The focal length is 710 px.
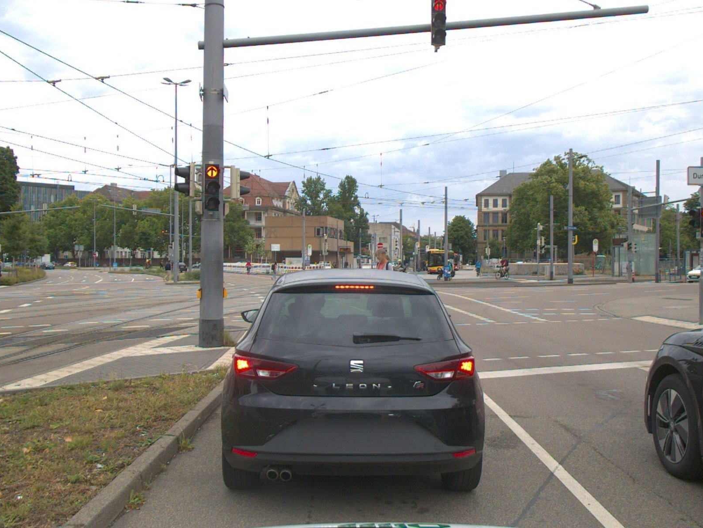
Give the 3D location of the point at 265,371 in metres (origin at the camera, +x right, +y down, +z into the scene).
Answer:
(-0.51, 0.61, 4.23)

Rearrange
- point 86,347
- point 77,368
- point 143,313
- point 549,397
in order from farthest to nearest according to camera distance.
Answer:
point 143,313, point 86,347, point 77,368, point 549,397

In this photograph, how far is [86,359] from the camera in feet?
38.4

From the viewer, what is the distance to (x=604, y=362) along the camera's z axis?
11.6 m

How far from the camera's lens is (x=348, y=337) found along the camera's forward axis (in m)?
4.27

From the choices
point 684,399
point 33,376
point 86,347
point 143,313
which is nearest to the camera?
point 684,399

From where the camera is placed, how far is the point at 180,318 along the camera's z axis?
20.9 metres

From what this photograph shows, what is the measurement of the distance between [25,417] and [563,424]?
5.06 m

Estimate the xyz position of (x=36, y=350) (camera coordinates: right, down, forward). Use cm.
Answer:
(-581, 152, 1315)

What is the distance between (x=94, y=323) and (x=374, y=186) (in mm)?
21910

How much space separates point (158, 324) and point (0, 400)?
1101 cm

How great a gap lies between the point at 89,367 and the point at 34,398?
2948mm

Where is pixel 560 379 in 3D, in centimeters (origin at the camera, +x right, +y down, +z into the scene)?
(285, 150, 966)

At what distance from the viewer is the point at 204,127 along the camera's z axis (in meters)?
13.0

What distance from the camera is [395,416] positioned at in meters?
4.14

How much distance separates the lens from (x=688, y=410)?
16.8 ft

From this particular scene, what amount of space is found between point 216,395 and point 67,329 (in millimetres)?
11285

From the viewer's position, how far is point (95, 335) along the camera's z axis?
52.9 ft

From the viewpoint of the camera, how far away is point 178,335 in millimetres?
15185

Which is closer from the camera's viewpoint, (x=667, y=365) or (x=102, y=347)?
(x=667, y=365)

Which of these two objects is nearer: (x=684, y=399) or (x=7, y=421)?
(x=684, y=399)

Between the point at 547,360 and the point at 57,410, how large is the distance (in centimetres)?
802

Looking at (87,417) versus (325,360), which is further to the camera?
(87,417)
